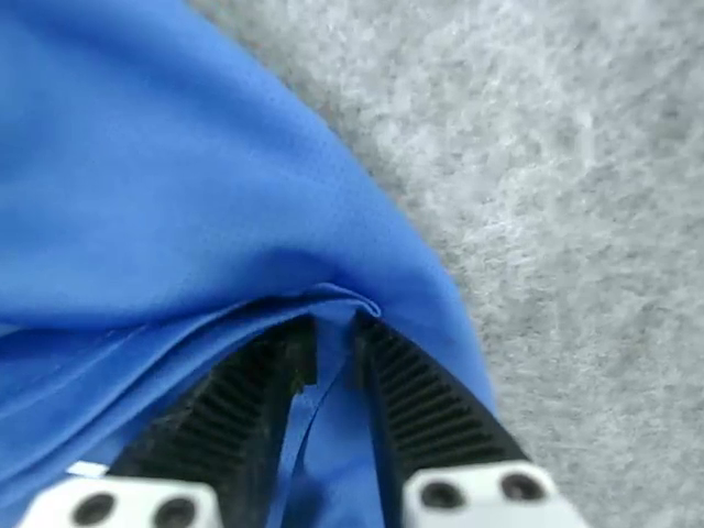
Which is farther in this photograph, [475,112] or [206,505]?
[475,112]

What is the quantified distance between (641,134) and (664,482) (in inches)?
4.28

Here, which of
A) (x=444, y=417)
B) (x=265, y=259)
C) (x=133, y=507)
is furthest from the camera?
(x=265, y=259)

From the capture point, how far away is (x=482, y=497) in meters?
0.07

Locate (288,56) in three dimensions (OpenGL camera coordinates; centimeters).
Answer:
(-1.1, 3.9, -9.8)

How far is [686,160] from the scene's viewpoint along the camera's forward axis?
0.347 ft

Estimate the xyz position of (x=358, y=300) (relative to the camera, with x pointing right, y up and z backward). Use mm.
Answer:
(3, -11, -122)

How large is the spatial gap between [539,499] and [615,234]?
0.07 m

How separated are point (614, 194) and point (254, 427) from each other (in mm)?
90

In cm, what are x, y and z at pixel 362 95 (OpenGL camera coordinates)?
(0.3, 3.3, -10.1)

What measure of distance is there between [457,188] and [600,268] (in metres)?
0.04

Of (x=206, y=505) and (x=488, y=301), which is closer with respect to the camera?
(x=206, y=505)

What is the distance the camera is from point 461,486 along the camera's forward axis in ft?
0.25

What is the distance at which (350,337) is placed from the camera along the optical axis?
0.13m

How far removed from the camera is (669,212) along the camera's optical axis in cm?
11.2

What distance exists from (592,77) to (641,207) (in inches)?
1.28

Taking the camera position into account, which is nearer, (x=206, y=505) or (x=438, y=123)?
(x=206, y=505)

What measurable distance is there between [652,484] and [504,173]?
0.368 ft

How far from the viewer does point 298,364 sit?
123mm

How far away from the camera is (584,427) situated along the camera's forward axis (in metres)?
0.14

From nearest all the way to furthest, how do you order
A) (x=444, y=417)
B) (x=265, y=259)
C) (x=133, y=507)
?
(x=133, y=507)
(x=444, y=417)
(x=265, y=259)

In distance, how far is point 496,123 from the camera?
0.10m

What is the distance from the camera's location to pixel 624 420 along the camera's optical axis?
137mm
